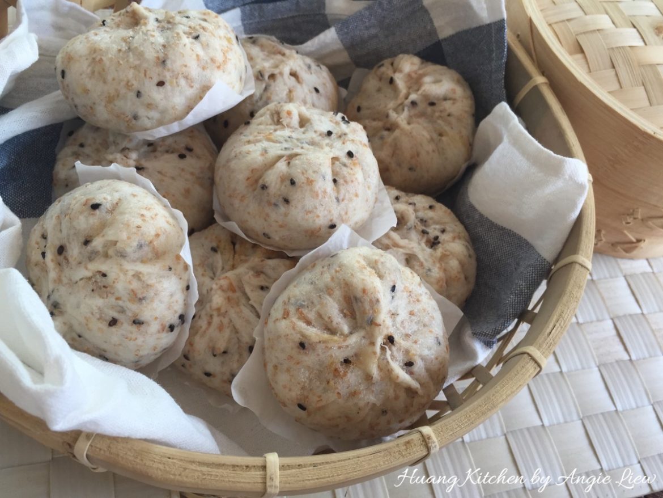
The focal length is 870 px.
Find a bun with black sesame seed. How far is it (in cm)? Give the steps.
Position in the image: (356, 345)
Edge pixels: (351, 438), (361, 247)
Size in pixels = √((361 - 351)² + (438 - 247)²) = 191 px
Real size ≈ 7.6 cm
Distance from the camera = focal length × real size / size in pixels = 870 × 7.6 / 191 = 34.6 cm
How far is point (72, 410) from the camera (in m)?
0.289
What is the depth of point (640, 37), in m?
0.452
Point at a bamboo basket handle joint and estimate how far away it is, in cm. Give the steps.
Position in the image: (84, 451)
Edge pixels: (81, 432), (93, 471)
Size in pixels = √((93 - 81)² + (471 - 432)²) = 41 px
Real size ≈ 1.4 cm
Distance from the camera = focal length × real size / size in pixels = 870 × 1.4 / 41 = 29.7 cm
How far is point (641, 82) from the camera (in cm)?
43.7
